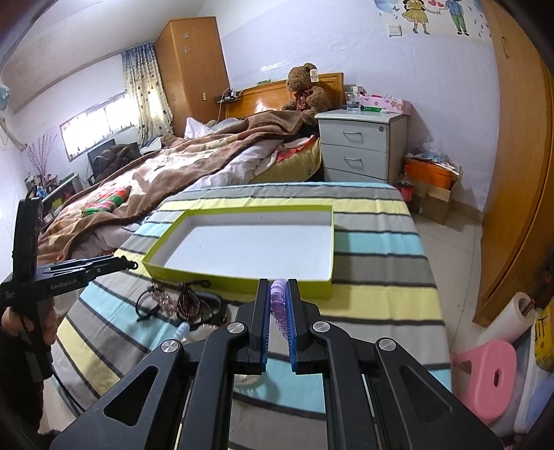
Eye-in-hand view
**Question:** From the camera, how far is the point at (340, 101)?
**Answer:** 116.1 cm

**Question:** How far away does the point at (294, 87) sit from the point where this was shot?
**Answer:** 107.5 cm

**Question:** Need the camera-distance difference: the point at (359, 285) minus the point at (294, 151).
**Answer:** -81.8 cm

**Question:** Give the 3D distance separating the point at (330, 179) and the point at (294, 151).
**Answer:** 26.7 cm

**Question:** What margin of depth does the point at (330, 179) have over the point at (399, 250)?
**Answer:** 89.0 cm

